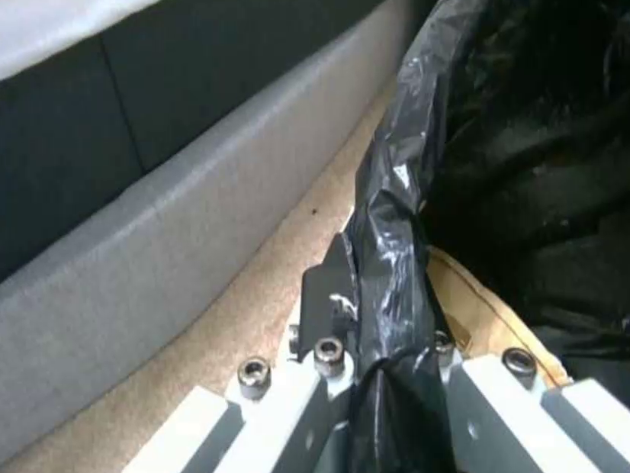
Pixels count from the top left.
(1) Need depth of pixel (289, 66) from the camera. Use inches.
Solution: Approximately 21.0 inches.
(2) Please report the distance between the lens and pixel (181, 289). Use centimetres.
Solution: Approximately 50.4 centimetres.
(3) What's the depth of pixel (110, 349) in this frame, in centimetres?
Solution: Approximately 46.2 centimetres.
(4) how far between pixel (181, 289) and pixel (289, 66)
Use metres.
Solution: Approximately 0.280 metres.
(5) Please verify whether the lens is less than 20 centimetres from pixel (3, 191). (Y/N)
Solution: N.
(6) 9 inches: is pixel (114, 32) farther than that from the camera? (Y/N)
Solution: Y.
